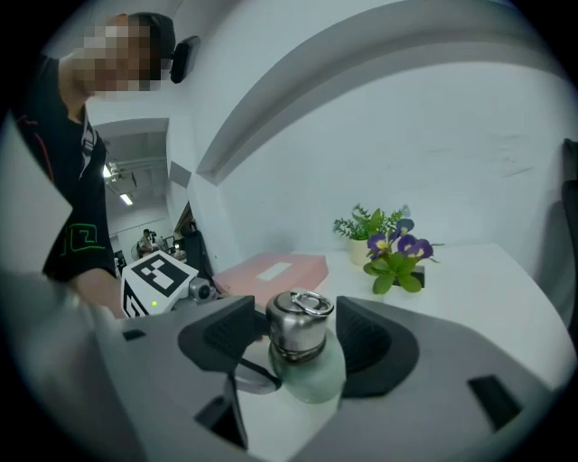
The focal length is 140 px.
Query: What is the depth value of the spot at pixel (x=174, y=302) in metres? Round it.
Result: 0.10 meters
Query: Distance of the spot at pixel (x=315, y=274) from camera < 0.6 meters? Reply YES or NO.
Result: YES
Query: Given 0.09 meters, is the spot at pixel (x=208, y=300) nearer the camera than that? Reply YES or NO.
Result: NO
Query: Relative to the camera, is the spot at pixel (x=235, y=335) farther off than the spot at pixel (x=340, y=241)? Reply YES or NO.
Result: NO
Query: camera to the spot at pixel (x=374, y=203) distance pls
Use metres. Round it.
Result: 0.41 meters
